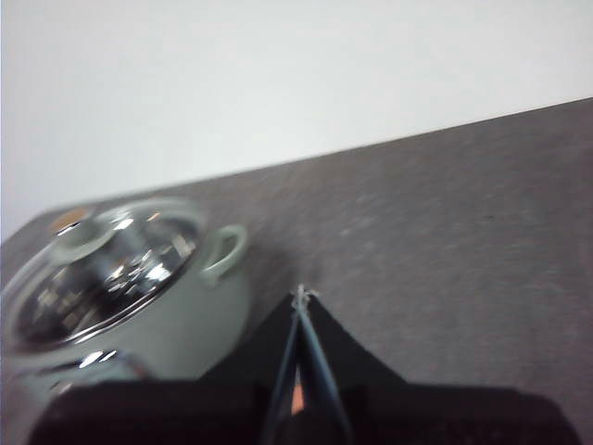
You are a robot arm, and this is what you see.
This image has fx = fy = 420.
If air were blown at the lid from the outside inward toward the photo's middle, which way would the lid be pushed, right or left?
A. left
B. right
B.
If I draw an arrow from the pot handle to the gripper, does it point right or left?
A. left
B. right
B.
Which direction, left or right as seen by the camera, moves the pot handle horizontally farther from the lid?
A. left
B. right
B.
